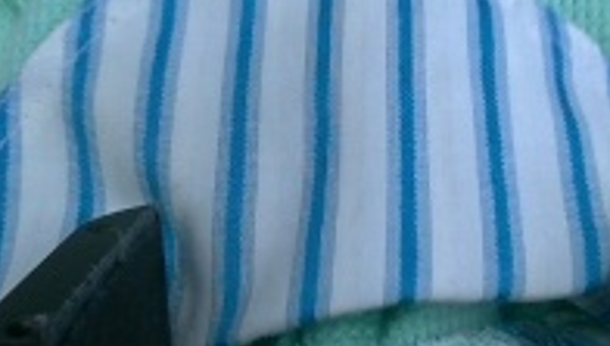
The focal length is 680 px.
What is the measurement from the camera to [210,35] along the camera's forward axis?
0.10 m

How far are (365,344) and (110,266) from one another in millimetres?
36

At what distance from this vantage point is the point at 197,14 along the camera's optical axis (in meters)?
0.11

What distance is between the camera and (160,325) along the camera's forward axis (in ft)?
0.30

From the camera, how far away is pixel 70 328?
0.07m

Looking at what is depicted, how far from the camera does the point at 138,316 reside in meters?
0.09

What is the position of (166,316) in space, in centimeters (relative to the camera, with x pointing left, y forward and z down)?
(1.9, 9.4, 2.0)

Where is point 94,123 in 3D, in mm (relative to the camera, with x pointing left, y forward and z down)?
(32, 105, -7)

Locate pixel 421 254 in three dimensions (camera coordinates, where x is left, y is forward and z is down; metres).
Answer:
(-0.016, 0.090, 0.011)

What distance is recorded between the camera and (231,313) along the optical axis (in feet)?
0.31

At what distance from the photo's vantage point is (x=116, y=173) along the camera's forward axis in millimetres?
103

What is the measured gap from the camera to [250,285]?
3.69 inches

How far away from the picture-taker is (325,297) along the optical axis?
9.0 cm
